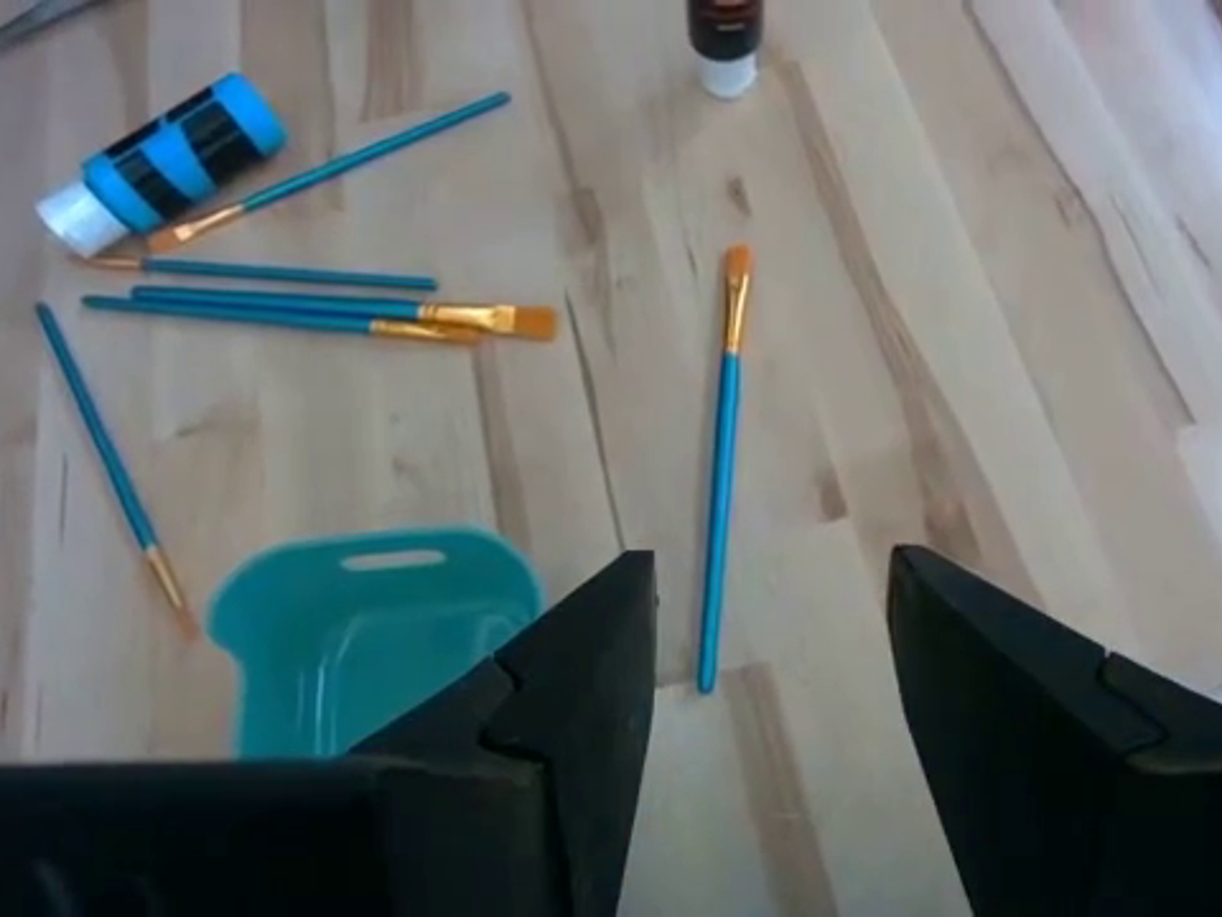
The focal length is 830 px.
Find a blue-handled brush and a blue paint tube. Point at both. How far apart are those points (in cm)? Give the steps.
Blue-handled brush: at (742, 263), depth ≈ 35.5 cm
Blue paint tube: at (164, 166), depth ≈ 34.5 cm
Difference in the image plane ≈ 24.6 cm
Depth difference = 35.5 - 34.5 = 1.0 cm
Distance = √(difference in the image plane² + depth difference²) = √(24.6² + 1.0²) = 24.6 cm
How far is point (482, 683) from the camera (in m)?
0.070
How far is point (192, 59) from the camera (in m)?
0.402
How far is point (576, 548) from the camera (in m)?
0.315
